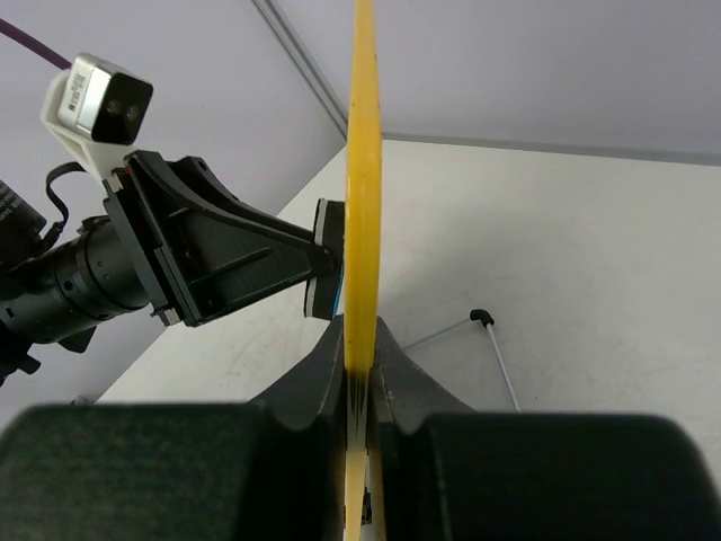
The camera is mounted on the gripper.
Please compare the surface at (408, 41) and the surface at (184, 287) and say which is nearer to the camera.
That's the surface at (184, 287).
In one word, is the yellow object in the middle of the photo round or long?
Long
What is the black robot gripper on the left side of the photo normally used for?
It is used for grasping and holding objects.
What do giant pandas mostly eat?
Bamboo
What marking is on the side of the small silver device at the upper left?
Small dark printed markings
Give me the depth of the spot at (363, 169).
Looks like 7.2 centimetres.
